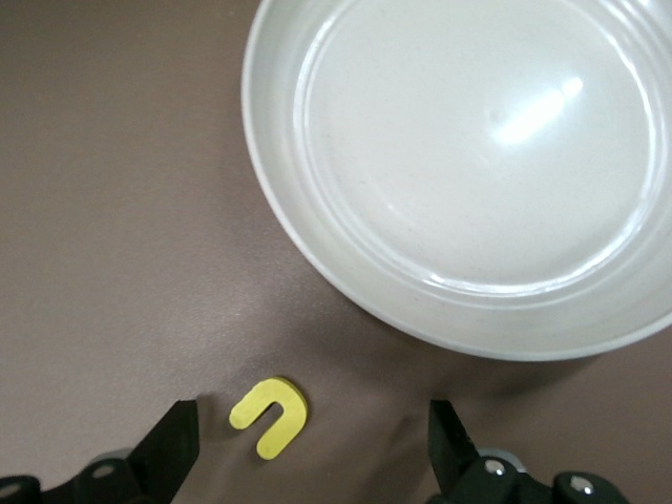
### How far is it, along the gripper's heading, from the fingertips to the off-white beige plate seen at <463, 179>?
The forward distance from the fingertips along the gripper's axis to the off-white beige plate seen at <463, 179> is 1.3 centimeters.

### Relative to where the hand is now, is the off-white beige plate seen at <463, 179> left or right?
To center on the off-white beige plate seen at <463, 179>, the arm must translate right.

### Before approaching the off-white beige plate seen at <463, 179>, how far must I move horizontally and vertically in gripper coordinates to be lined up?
Aligning the claw with the off-white beige plate seen at <463, 179> in the tool frame takes 6.2 centimeters right and 9.4 centimeters up.

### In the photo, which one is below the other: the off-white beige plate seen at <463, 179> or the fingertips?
The fingertips appear below the off-white beige plate seen at <463, 179> in the photo.

